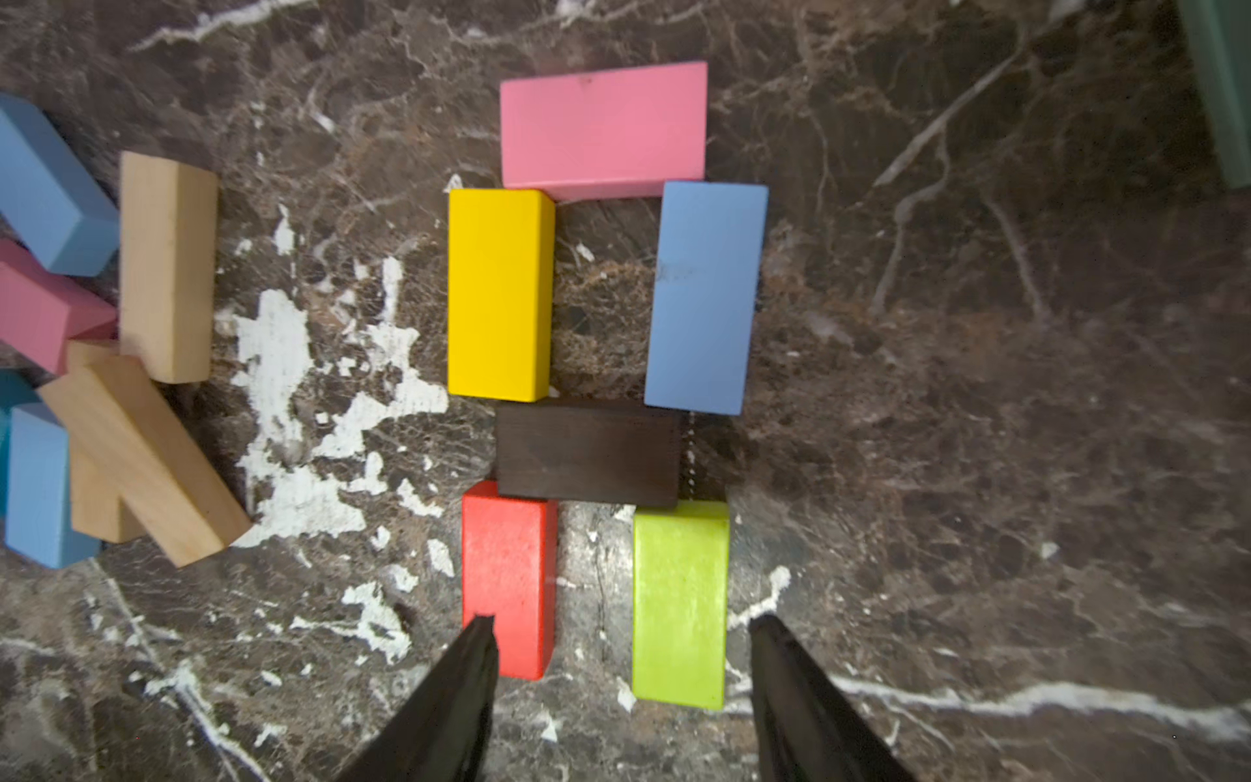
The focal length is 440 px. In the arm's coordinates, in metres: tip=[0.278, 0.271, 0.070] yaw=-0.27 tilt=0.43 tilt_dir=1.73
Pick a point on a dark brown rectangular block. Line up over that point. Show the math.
Dark brown rectangular block: at (575, 449)
Going straight down, the gripper lands at: (649, 553)
Gap right in the image ≈ -0.024 m
Gap up in the image ≈ 0.031 m
Image right, in the arm's axes = (cos(yaw), sin(yaw)) = (cos(-0.27), sin(-0.27)) = (0.964, -0.267)
Image up, in the arm's axes = (-sin(yaw), cos(yaw)) = (0.267, 0.964)
Move = gap right × image right + gap up × image up = -0.024 × (0.964, -0.267) + 0.031 × (0.267, 0.964) = (-0.015, 0.036) m
Goal = tip + move = (0.278, 0.271) + (-0.015, 0.036) = (0.263, 0.307) m
Distance to move = √((-0.015)² + 0.036²) = 0.039 m
Lined up before the move (within 0.02 m)? 0.039 ≥ 0.02, so no
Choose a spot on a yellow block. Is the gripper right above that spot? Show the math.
Yellow block: at (502, 223)
Going straight down, the gripper lands at: (649, 553)
Gap right in the image ≈ -0.046 m
Gap up in the image ≈ 0.095 m
Image right, in the arm's axes = (cos(yaw), sin(yaw)) = (cos(-0.27), sin(-0.27)) = (0.964, -0.267)
Image up, in the arm's axes = (-sin(yaw), cos(yaw)) = (0.267, 0.964)
Move = gap right × image right + gap up × image up = -0.046 × (0.964, -0.267) + 0.095 × (0.267, 0.964) = (-0.019, 0.104) m
Goal = tip + move = (0.278, 0.271) + (-0.019, 0.104) = (0.259, 0.375) m
Distance to move = √((-0.019)² + 0.104²) = 0.106 m
Lined up (within 0.02 m)? 0.106 ≥ 0.02, so no
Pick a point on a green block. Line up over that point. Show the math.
Green block: at (684, 535)
Going straight down, the gripper lands at: (649, 553)
Gap right in the image ≈ 0.011 m
Gap up in the image ≈ 0.006 m
Image right, in the arm's axes = (cos(yaw), sin(yaw)) = (cos(-0.27), sin(-0.27)) = (0.964, -0.267)
Image up, in the arm's axes = (-sin(yaw), cos(yaw)) = (0.267, 0.964)
Move = gap right × image right + gap up × image up = 0.011 × (0.964, -0.267) + 0.006 × (0.267, 0.964) = (0.012, 0.003) m
Goal = tip + move = (0.278, 0.271) + (0.012, 0.003) = (0.290, 0.274) m
Distance to move = √(0.012² + 0.003²) = 0.012 m
Lined up before the move (within 0.02 m)? 0.012 < 0.02, so yes
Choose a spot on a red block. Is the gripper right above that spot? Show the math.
Red block: at (505, 528)
Going straight down, the gripper lands at: (649, 553)
Gap right in the image ≈ -0.048 m
Gap up in the image ≈ 0.004 m
Image right, in the arm's axes = (cos(yaw), sin(yaw)) = (cos(-0.27), sin(-0.27)) = (0.964, -0.267)
Image up, in the arm's axes = (-sin(yaw), cos(yaw)) = (0.267, 0.964)
Move = gap right × image right + gap up × image up = -0.048 × (0.964, -0.267) + 0.004 × (0.267, 0.964) = (-0.045, 0.017) m
Goal = tip + move = (0.278, 0.271) + (-0.045, 0.017) = (0.233, 0.288) m
Distance to move = √((-0.045)² + 0.017²) = 0.048 m
Lined up (within 0.02 m)? 0.048 ≥ 0.02, so no
